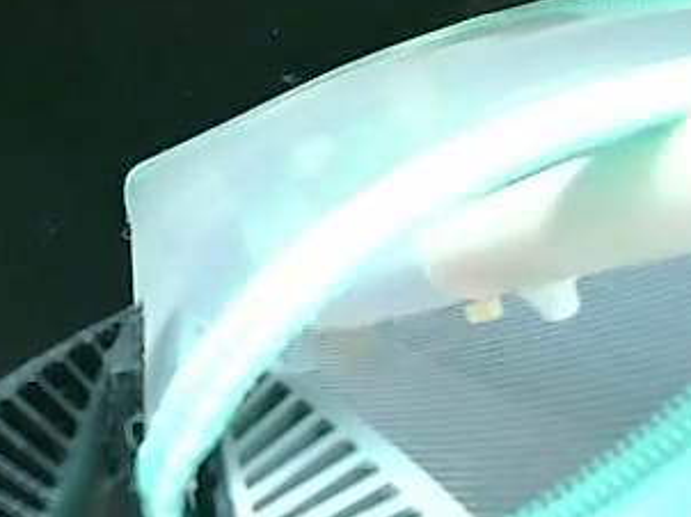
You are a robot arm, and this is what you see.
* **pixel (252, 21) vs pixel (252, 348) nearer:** pixel (252, 348)
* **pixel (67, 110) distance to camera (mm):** 263
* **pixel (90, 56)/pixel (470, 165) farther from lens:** pixel (90, 56)
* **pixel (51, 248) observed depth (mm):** 262
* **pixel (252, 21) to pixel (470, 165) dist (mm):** 175
